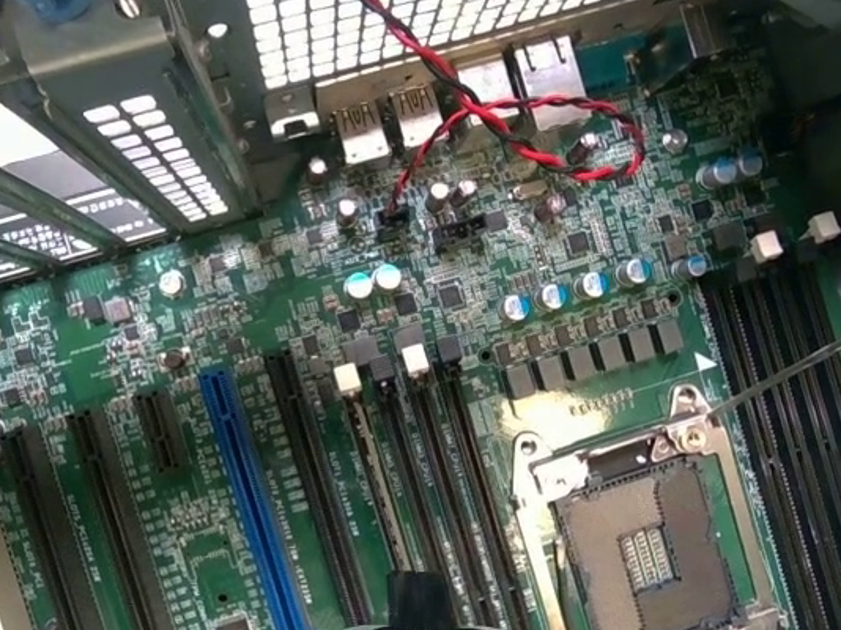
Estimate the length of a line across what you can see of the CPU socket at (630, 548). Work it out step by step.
Real size: about 7.7 cm
Opposite edges: (535, 576), (752, 514)
Size in the image = sqrt((752 - 535)^2 + (576 - 514)^2) = 226 px
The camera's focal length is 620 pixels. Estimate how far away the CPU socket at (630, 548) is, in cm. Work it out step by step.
Depth = focal length * real size / size in the image = 620 * 7.7 / 226 = 21.1 cm
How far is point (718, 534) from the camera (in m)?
0.206
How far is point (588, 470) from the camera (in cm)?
20.2
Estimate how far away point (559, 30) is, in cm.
17.1
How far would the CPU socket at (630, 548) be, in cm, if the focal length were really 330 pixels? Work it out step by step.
Depth = focal length * real size / size in the image = 330 * 7.7 / 226 = 11.2 cm
